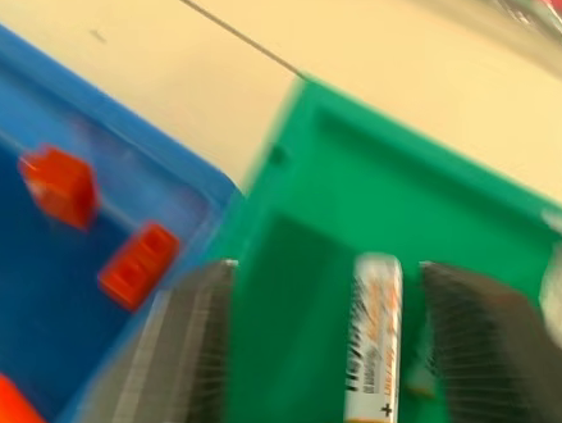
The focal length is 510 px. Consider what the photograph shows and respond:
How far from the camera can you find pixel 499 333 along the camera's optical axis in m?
0.07

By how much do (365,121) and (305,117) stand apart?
0.066 ft

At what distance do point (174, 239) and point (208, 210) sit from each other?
0.02 m

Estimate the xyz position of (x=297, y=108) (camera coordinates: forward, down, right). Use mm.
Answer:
(167, -33, 5)

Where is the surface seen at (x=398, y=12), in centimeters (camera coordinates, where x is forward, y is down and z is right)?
(30.0, -11.4, 6.7)

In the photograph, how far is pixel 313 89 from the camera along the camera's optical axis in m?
0.17

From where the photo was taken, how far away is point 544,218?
0.561ft

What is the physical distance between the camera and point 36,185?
0.19 metres

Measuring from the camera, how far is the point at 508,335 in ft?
0.23

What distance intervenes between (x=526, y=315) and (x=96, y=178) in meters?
0.18

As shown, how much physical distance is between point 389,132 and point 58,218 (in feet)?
0.44

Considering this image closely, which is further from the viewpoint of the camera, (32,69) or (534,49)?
(534,49)

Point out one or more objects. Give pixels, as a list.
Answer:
- battery (373,341)

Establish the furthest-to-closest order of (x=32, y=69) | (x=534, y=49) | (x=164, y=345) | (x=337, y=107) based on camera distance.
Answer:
(x=534, y=49) > (x=32, y=69) > (x=337, y=107) > (x=164, y=345)

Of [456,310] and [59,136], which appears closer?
[456,310]

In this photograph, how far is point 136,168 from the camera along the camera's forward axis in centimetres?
21.3

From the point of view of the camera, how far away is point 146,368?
63 mm

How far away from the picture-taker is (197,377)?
0.208 feet
